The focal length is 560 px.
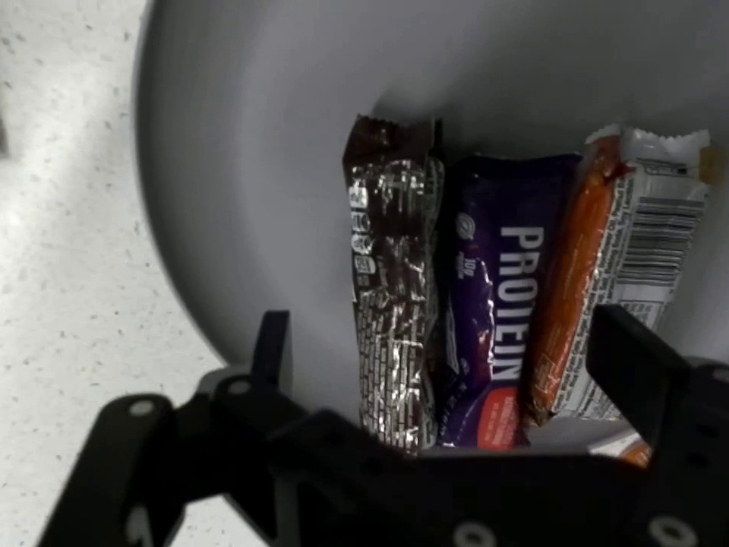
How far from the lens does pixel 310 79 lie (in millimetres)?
191

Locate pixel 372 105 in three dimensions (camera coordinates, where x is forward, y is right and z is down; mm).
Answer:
(197, 3, -59)

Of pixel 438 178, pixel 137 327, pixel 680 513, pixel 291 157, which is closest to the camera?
pixel 680 513

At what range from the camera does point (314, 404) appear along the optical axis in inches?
9.40

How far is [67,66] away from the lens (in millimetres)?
183

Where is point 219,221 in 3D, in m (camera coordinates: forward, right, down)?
(0.204, -0.054, -0.019)

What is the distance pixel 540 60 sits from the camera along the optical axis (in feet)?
0.645

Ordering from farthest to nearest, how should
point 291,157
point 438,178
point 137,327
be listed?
point 137,327 > point 291,157 > point 438,178

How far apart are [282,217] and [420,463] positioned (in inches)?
5.29

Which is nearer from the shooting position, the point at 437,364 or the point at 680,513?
the point at 680,513

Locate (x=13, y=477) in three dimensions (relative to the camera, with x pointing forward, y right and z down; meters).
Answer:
(0.243, -0.158, 0.092)

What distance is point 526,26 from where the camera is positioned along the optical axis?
192 millimetres

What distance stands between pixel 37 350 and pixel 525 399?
19.3 cm

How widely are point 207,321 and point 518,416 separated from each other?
120mm

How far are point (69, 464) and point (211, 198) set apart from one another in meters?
0.143

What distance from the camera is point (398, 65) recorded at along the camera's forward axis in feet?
0.631

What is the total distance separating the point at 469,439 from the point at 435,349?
0.117 feet

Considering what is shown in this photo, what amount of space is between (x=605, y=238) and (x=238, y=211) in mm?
126

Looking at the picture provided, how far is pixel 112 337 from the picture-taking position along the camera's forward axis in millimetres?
222

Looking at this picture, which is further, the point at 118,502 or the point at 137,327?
the point at 137,327

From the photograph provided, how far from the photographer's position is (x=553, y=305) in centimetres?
19.1

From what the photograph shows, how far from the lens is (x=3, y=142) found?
190 millimetres

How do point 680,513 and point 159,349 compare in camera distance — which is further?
point 159,349
